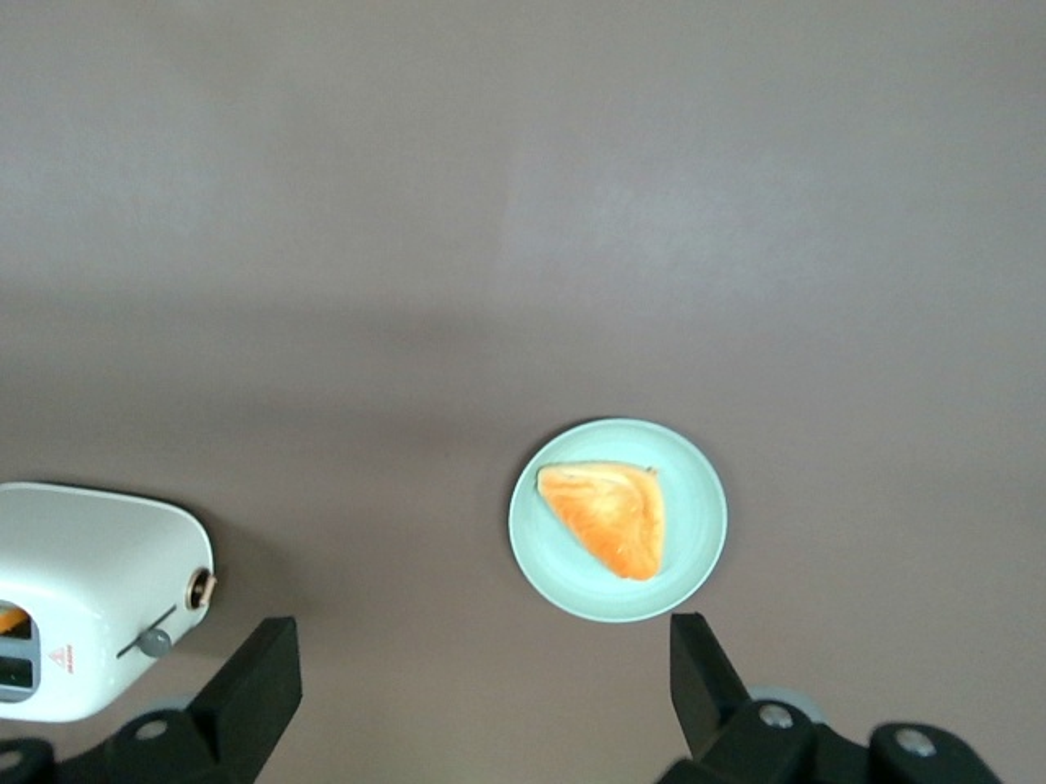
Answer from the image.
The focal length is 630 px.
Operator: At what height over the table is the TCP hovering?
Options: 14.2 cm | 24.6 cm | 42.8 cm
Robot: 42.8 cm
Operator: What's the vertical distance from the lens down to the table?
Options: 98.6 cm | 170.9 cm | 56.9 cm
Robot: 56.9 cm
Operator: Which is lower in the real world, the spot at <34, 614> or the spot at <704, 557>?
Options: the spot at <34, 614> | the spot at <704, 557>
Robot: the spot at <704, 557>
